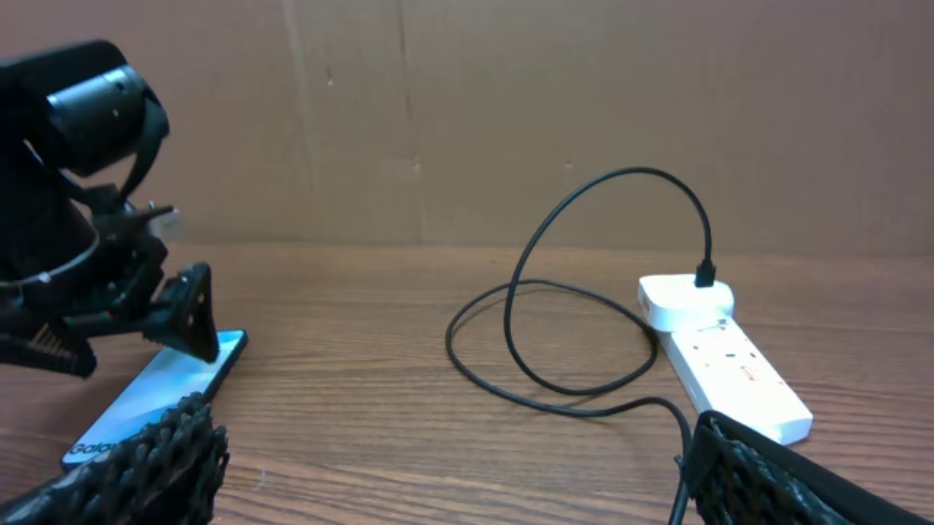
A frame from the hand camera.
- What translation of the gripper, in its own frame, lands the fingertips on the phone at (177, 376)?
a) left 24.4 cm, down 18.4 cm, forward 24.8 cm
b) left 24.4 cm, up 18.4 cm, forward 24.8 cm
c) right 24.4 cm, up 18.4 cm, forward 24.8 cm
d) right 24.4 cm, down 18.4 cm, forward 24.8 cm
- a
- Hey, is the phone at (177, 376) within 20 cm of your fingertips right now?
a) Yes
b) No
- b
